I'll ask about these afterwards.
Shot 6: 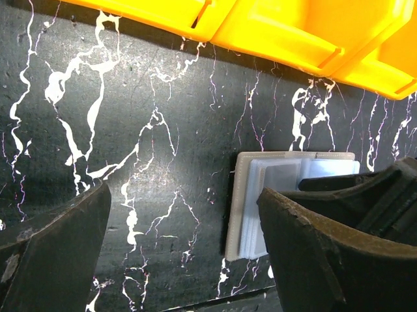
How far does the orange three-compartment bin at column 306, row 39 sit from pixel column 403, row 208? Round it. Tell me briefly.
About 0.13 m apart.
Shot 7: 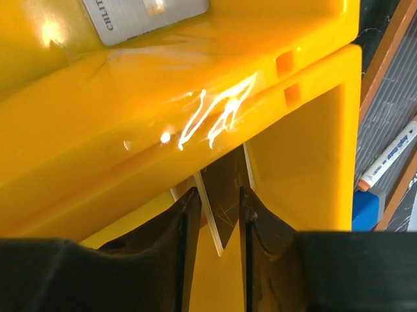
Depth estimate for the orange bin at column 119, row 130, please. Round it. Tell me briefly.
The camera is 0.07 m from the orange bin at column 119, row 130.
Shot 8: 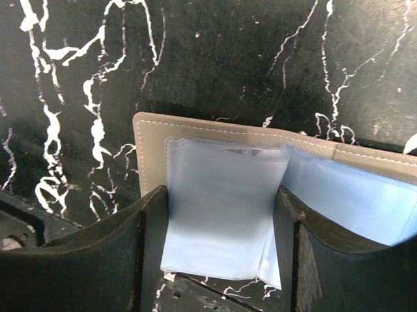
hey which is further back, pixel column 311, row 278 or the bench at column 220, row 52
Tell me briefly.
The bench at column 220, row 52 sits farther back.
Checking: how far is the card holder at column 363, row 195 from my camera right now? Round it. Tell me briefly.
Roughly 0.13 m.
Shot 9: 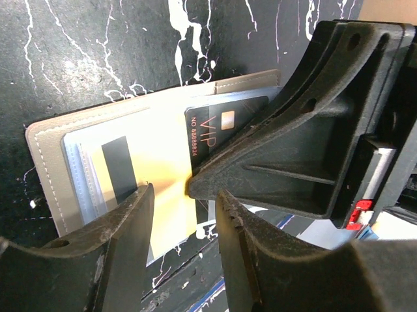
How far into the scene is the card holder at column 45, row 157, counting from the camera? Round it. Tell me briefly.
Estimated at 0.11 m.
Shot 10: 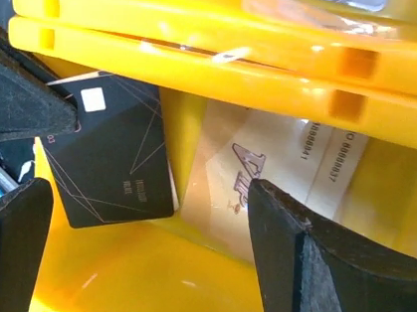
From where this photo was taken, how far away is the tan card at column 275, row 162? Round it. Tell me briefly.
Maybe 0.19 m.
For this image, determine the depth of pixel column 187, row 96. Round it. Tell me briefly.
0.20 m, roughly.
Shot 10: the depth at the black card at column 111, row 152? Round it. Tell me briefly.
I'd estimate 0.19 m.
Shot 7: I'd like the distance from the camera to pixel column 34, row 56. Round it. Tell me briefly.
The camera is 0.11 m from pixel column 34, row 56.
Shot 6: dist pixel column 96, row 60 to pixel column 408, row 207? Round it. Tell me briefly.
~0.21 m
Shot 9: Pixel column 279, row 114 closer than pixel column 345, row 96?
no
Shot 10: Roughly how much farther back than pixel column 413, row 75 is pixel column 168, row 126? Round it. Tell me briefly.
Approximately 0.12 m.
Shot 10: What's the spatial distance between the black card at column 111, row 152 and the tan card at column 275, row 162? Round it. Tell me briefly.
Estimated: 0.07 m.
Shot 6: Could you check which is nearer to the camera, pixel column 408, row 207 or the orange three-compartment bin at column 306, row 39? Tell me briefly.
Pixel column 408, row 207, I think.
